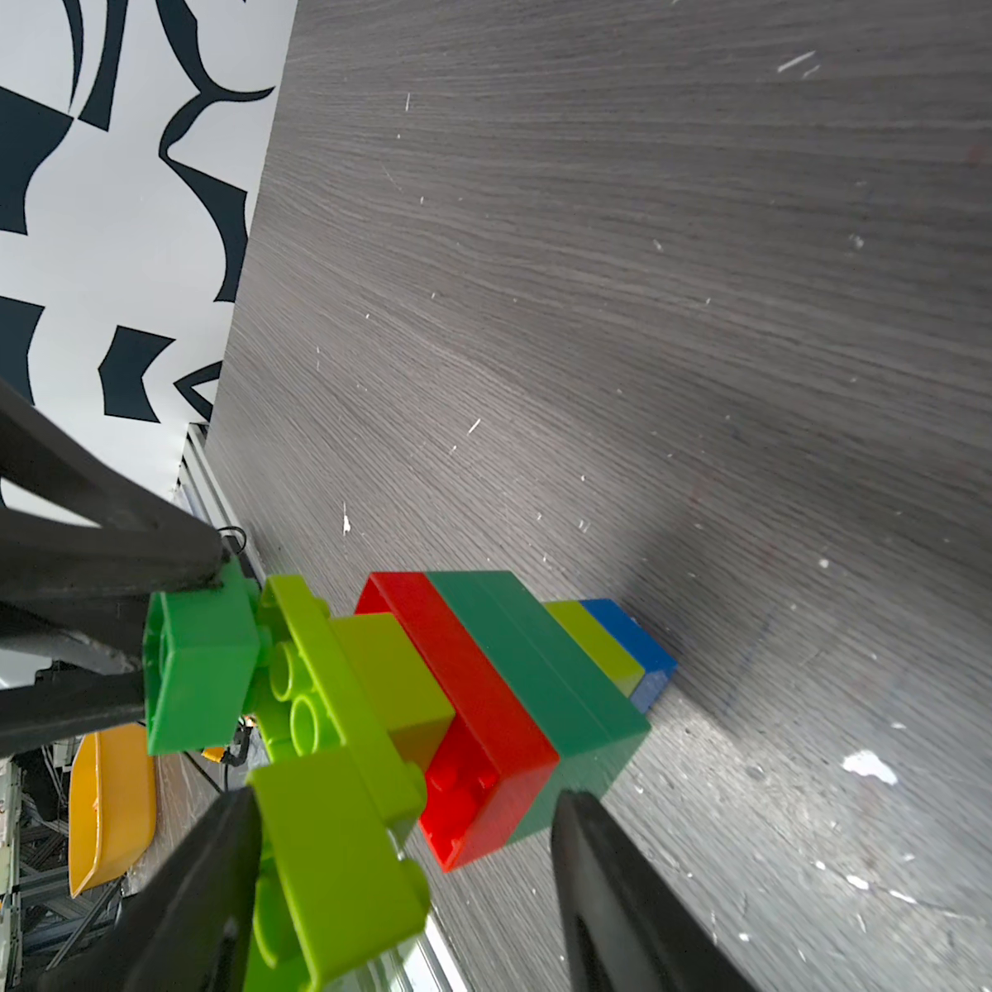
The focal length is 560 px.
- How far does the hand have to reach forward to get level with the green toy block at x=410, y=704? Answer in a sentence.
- The green toy block at x=410, y=704 lies ahead of the gripper tips, along the gripper axis, by 2.6 centimeters.
